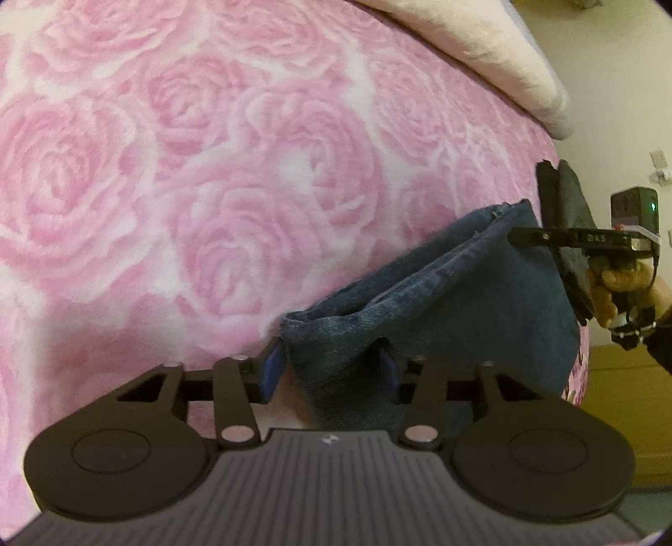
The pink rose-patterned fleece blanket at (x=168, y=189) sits fifteen centimetres from the camera.
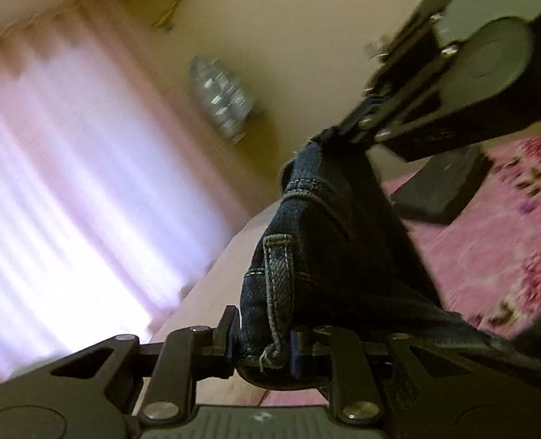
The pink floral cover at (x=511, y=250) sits sixty-three centimetres from the camera.
